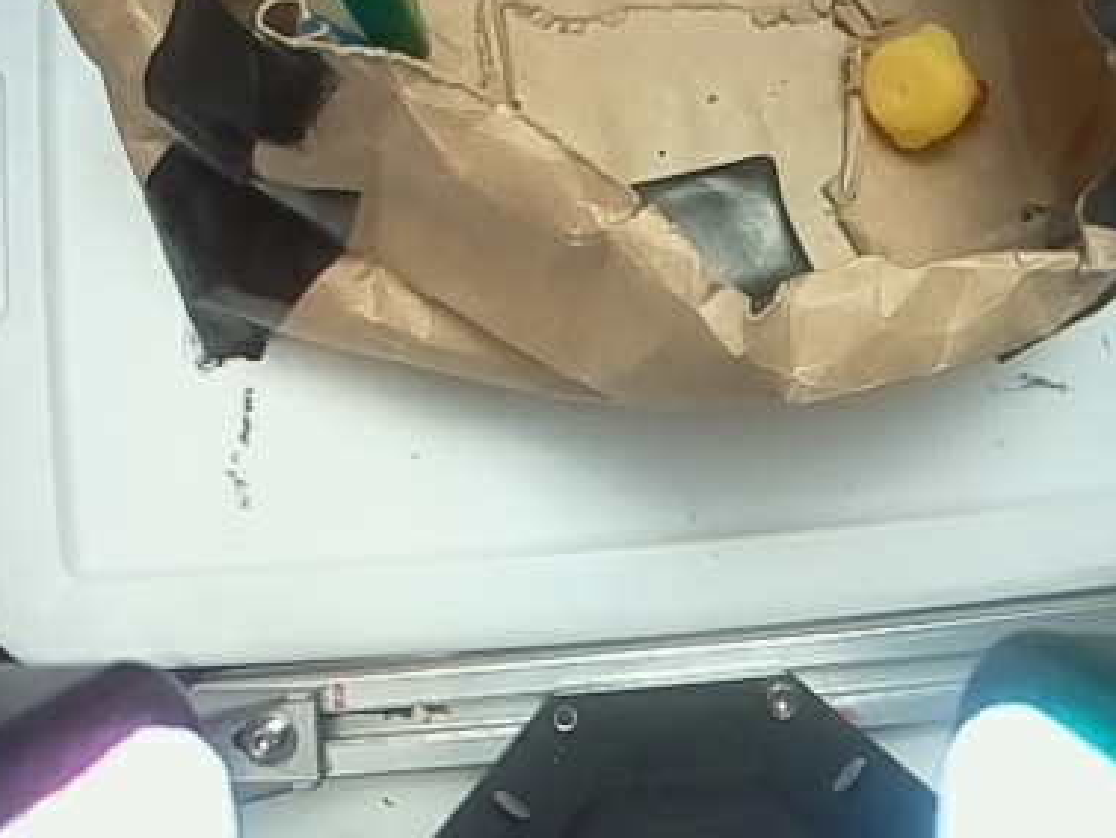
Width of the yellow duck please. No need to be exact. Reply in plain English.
It's about 3cm across.
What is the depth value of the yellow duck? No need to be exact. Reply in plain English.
28cm, roughly.
